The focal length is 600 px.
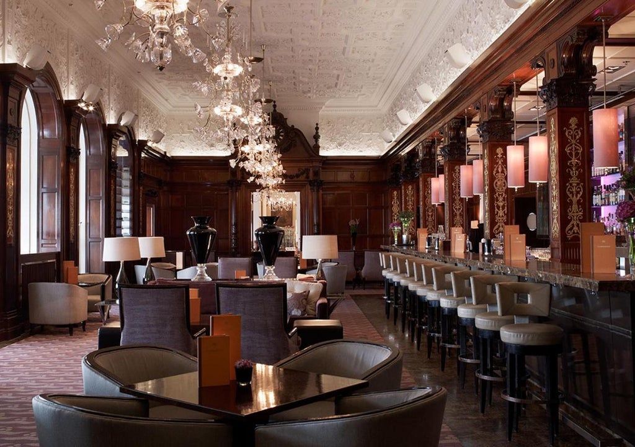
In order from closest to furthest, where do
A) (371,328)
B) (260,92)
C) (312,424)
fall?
1. (312,424)
2. (371,328)
3. (260,92)

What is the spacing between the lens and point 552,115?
5.82 m

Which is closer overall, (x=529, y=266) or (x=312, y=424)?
(x=312, y=424)

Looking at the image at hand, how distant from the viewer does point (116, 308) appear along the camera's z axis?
1151cm

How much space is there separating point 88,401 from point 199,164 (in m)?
14.8

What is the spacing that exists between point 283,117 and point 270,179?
307 cm

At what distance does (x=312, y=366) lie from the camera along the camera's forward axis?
339 centimetres

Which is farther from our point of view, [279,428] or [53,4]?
[53,4]

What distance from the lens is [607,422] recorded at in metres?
4.00

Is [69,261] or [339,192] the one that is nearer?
[69,261]

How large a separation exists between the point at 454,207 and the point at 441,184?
3.57 ft

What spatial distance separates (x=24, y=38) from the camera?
8383 millimetres

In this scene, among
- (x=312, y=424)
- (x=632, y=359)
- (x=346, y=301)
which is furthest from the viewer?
(x=346, y=301)

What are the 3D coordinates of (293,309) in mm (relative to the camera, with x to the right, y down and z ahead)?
(-240, 865, 6016)

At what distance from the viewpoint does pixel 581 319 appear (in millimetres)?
4445

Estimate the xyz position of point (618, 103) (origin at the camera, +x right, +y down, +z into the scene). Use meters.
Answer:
(5.66, -2.26, 11.23)

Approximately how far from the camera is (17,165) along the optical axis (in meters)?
8.23

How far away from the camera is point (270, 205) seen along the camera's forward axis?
16.6 m

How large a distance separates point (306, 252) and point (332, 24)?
5.58 meters

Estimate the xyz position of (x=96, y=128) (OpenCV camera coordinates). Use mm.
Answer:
(-4263, -1835, 11516)

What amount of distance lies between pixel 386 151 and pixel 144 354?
13.5 meters

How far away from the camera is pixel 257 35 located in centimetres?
1129

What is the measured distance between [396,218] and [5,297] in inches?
406
